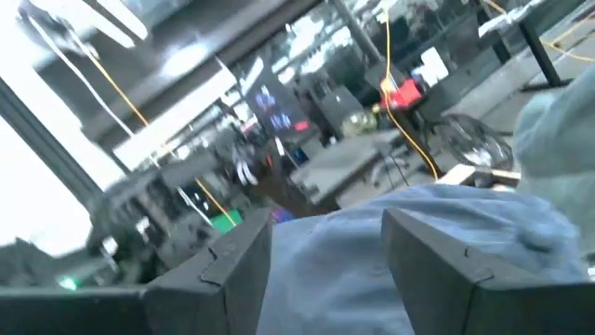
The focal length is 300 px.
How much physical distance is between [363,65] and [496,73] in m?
1.876

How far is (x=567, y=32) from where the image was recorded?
11.802 ft

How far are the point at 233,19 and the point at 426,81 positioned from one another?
7.882ft

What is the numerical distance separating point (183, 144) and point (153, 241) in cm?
370.7

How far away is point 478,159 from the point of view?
6.634 feet

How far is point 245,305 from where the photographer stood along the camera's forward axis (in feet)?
0.239

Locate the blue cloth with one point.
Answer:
(437, 215)

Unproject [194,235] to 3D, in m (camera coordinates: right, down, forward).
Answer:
(-0.109, 0.069, 0.302)

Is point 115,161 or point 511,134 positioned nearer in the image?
point 511,134

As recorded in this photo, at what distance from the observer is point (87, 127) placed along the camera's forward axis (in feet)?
11.334

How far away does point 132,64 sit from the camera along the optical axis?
341.7cm

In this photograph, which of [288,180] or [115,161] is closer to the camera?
[288,180]

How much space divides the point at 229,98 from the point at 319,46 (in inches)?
52.09

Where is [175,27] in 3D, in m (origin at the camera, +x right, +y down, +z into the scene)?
(-1.475, -1.615, 3.438)

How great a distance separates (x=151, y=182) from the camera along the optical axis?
0.305 meters

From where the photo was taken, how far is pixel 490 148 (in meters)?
2.102

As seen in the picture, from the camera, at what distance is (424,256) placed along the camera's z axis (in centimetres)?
7.6

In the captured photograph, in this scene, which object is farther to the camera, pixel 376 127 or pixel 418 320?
pixel 376 127
